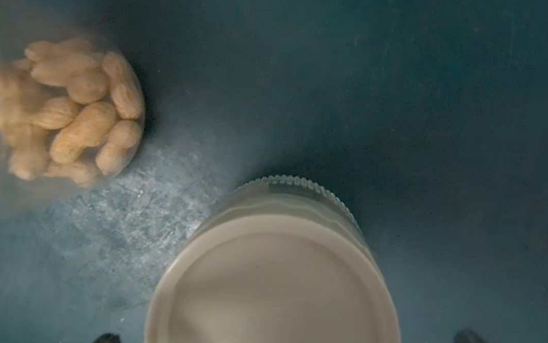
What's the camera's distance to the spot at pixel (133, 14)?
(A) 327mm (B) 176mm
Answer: (B) 176mm
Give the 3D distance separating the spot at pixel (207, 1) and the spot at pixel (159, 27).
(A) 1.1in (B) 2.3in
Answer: (A) 1.1in
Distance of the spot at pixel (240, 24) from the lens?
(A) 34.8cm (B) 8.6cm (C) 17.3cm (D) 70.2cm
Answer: (C) 17.3cm
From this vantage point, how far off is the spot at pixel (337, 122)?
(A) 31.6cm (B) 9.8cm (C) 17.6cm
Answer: (C) 17.6cm
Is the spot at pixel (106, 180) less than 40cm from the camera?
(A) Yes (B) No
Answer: (A) Yes
